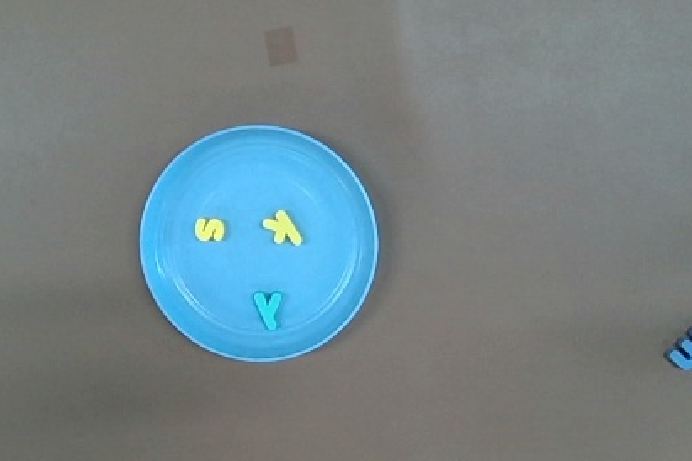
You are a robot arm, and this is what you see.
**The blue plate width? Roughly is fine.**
About 199 millimeters, judging by the image.

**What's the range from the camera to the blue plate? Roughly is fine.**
It's roughly 557 millimeters from the lens.

